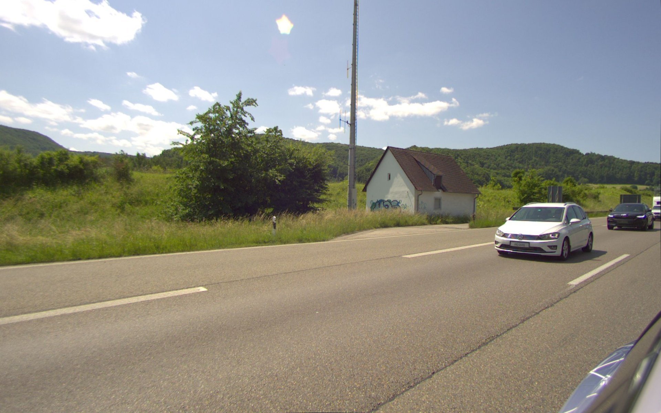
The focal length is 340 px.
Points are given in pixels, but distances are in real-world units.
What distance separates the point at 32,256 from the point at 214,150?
42.8ft

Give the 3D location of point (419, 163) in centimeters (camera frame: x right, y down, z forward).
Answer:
(937, -380, 3425)

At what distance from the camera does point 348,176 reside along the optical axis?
29.3 meters

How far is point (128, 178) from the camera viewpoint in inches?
1037

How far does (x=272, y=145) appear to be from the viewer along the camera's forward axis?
81.4ft

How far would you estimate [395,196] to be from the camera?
3329cm

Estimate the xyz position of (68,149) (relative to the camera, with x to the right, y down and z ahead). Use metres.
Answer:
(-18.29, -3.63, 24.26)

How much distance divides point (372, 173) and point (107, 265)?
29.5 metres

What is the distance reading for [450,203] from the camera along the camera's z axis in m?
34.3

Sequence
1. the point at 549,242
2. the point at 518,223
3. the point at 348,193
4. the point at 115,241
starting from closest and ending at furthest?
1. the point at 549,242
2. the point at 518,223
3. the point at 115,241
4. the point at 348,193

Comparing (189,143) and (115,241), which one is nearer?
(115,241)

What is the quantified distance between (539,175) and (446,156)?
55.0 feet

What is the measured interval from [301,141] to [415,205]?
41.0 feet

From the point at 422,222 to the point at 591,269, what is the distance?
70.3ft

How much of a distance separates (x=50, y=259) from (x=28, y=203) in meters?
15.0

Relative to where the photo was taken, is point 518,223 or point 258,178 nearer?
point 518,223

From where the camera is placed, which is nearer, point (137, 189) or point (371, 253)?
point (371, 253)

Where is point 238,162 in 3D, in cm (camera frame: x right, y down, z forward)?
(-608, -266, 2357)

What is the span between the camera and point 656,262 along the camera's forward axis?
28.0ft

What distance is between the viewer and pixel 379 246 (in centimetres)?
1202

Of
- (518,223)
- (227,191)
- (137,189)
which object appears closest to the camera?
(518,223)

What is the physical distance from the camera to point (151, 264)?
8.43 meters

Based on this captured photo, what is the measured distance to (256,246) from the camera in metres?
12.2
